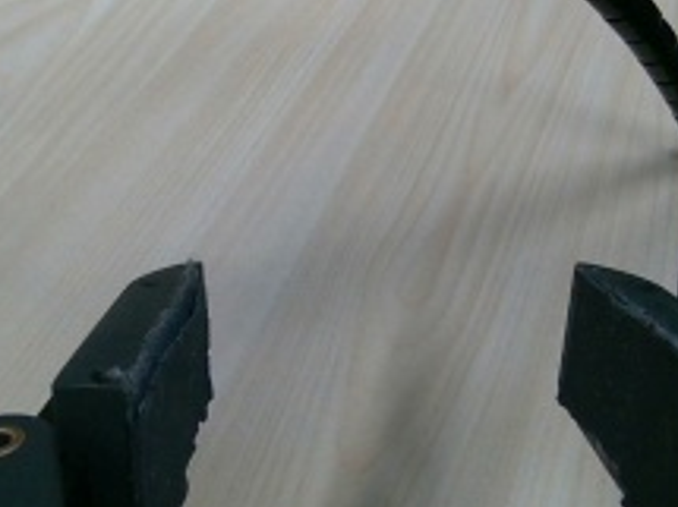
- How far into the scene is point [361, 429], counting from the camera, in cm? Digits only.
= 16.6
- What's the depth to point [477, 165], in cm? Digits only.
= 22.6
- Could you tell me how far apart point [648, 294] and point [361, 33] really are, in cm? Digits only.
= 20.2
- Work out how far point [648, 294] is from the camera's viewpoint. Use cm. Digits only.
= 9.0
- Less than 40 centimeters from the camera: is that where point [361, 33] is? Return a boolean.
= True
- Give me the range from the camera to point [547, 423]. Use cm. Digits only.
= 17.0
